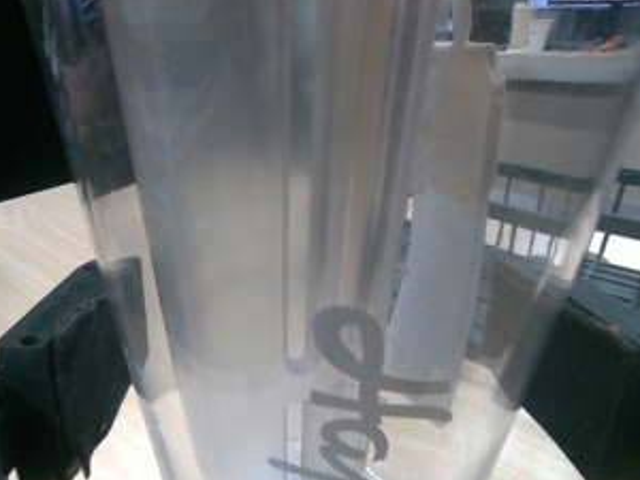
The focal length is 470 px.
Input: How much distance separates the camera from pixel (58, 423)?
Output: Roughly 6.3 centimetres from the viewpoint.
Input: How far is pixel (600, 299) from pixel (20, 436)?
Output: ~9.2 centimetres
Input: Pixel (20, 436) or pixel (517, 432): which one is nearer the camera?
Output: Pixel (20, 436).
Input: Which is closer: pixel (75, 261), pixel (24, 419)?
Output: That would be pixel (24, 419).
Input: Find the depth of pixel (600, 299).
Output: Maybe 7.9 centimetres.
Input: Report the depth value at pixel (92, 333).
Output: Approximately 7.1 centimetres.
